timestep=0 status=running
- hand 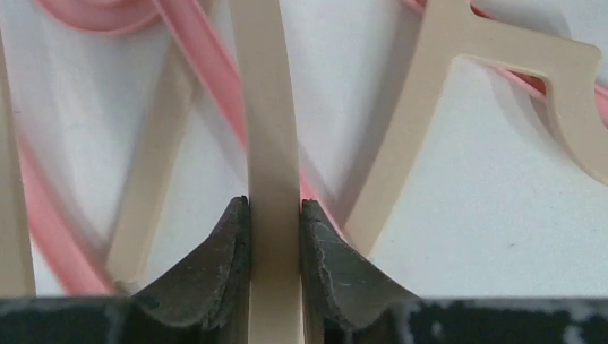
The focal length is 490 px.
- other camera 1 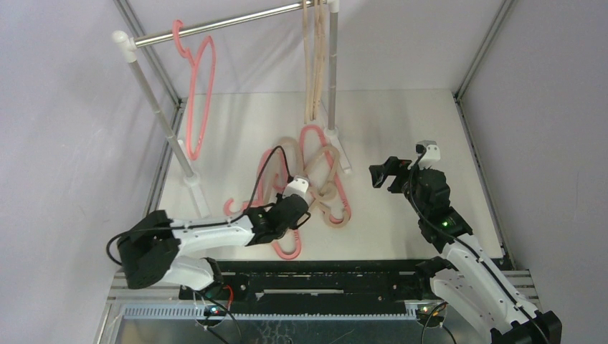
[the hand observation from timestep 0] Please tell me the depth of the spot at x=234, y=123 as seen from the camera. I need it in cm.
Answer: Looks like 20.4 centimeters.
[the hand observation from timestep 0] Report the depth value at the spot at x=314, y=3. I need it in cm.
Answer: Roughly 20.3 centimeters from the viewpoint.
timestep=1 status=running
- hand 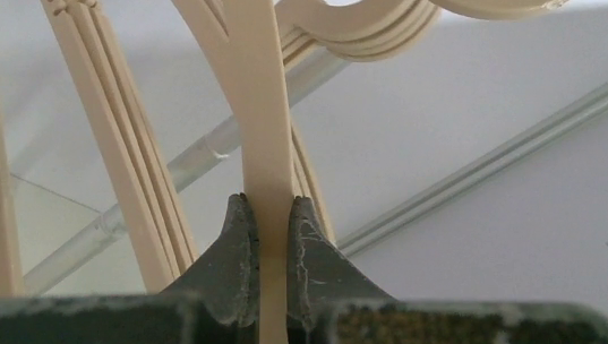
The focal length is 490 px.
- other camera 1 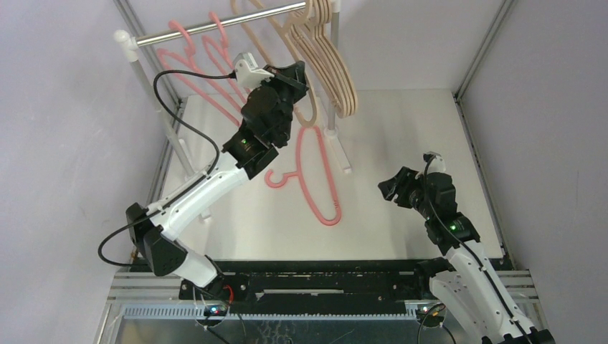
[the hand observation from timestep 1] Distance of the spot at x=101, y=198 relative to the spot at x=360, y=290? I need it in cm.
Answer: Close to 69.1 centimeters.
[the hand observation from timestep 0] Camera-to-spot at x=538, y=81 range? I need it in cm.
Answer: 19.7 centimeters from the camera.
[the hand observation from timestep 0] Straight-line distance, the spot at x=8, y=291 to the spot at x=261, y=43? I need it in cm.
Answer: approx 11.8 centimeters
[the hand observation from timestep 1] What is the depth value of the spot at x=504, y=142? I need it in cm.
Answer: About 79.5 centimeters from the camera.
